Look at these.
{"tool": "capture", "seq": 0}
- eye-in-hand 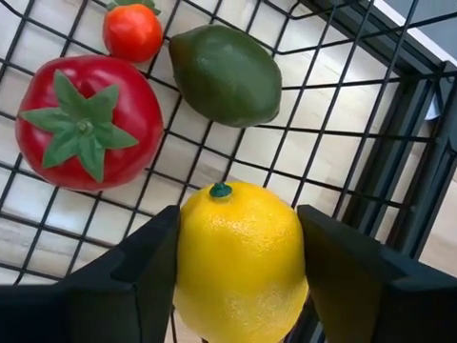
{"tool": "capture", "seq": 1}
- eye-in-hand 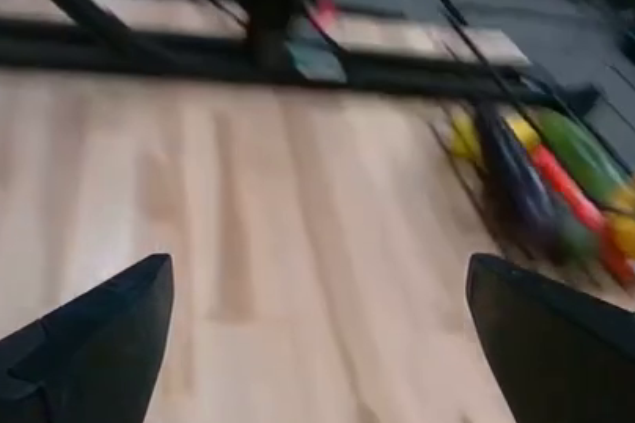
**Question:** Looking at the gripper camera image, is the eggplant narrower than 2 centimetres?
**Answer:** No

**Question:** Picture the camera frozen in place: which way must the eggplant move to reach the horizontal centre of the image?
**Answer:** left

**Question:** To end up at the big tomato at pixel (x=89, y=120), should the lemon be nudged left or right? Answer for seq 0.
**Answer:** left

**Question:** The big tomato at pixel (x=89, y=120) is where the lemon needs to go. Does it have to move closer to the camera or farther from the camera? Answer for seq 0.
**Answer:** farther

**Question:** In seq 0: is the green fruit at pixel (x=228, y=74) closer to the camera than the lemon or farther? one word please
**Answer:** farther

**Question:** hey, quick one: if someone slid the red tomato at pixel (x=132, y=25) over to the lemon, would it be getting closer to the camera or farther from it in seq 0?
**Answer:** closer

